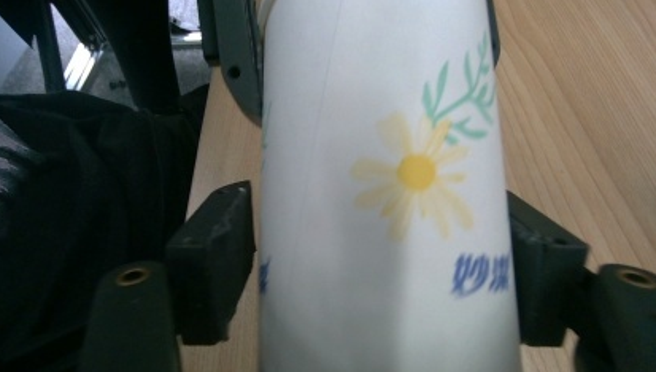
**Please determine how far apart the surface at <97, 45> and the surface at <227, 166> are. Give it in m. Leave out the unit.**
1.283

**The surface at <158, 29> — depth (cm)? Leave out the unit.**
39.0

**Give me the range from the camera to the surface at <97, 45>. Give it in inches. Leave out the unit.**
45.3

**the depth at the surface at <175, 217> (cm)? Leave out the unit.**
25.5

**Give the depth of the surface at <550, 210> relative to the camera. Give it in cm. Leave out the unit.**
17.8

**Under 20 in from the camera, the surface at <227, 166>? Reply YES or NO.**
YES

